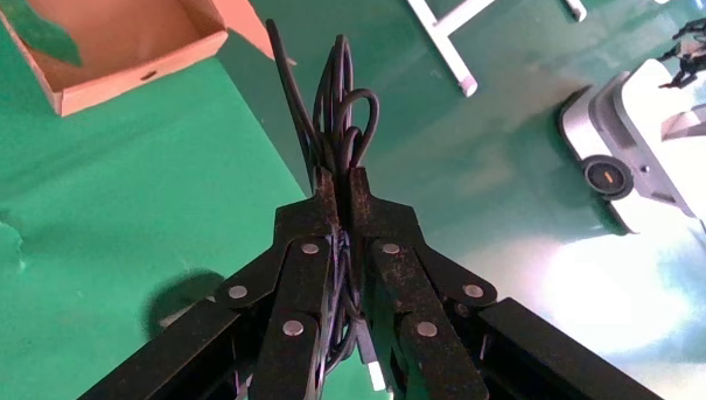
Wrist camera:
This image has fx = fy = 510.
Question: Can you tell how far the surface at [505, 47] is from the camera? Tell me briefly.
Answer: Close to 6.9 feet.

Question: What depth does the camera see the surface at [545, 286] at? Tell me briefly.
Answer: Estimated at 6.1 feet.

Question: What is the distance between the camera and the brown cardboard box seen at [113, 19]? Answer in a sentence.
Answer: It's about 1.6 feet away.

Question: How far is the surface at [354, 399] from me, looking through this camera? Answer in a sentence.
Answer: The depth is 1.8 feet.

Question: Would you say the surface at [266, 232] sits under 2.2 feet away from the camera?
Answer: yes

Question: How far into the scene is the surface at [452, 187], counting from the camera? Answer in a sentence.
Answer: It's roughly 5.7 feet from the lens.

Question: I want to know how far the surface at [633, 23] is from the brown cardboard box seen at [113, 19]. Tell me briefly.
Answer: Roughly 9.4 feet.

